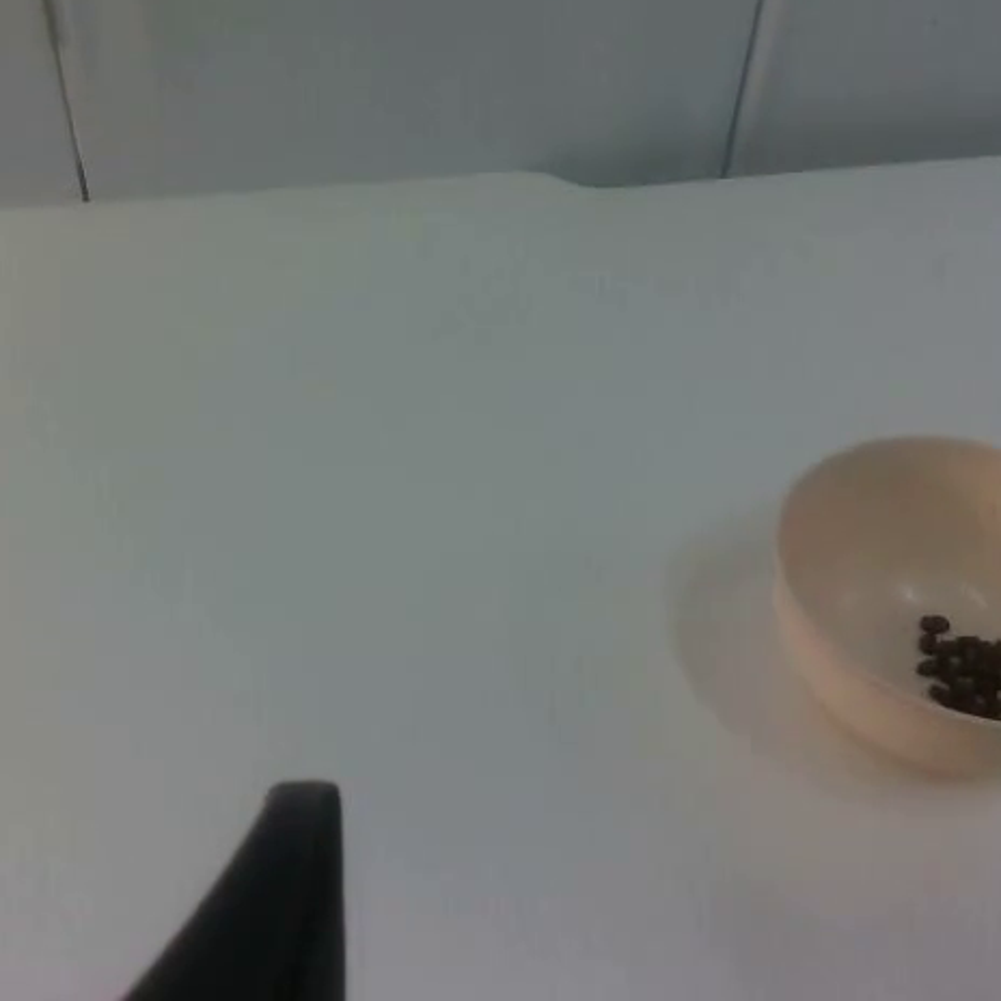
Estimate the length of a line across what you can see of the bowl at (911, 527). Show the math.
Physical size ≈ 13.3 cm
Edges: (917, 439), (917, 764)
Size in the image = 764 − 439 = 325 px
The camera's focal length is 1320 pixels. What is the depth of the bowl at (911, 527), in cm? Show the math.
Distance from the camera = focal length × physical size / size in the image = 1320 × 13.3 / 325 = 54.0 cm
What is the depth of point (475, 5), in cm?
73.0
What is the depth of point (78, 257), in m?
0.75
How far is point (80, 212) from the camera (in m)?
0.79
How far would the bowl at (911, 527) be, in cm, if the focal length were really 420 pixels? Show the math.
Distance from the camera = focal length × physical size / size in the image = 420 × 13.3 / 325 = 17.2 cm
